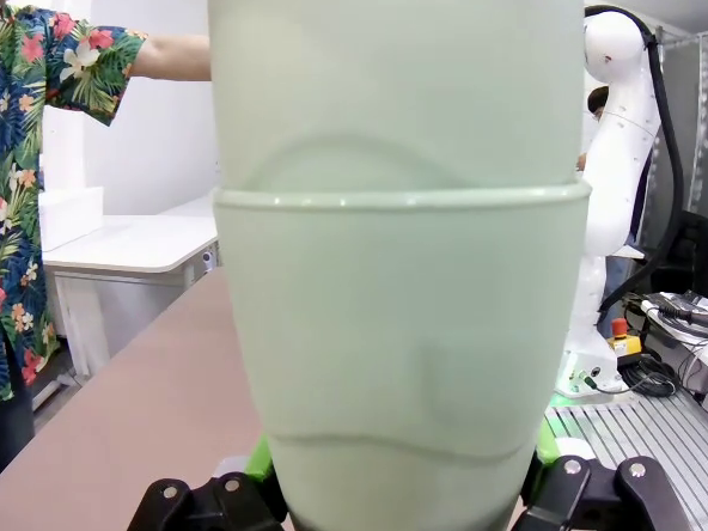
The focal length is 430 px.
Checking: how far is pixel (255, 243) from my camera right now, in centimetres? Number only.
6.7
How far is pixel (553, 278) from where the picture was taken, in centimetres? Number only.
6.7
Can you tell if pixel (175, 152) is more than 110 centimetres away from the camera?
yes
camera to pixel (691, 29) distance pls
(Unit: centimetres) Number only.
264.1
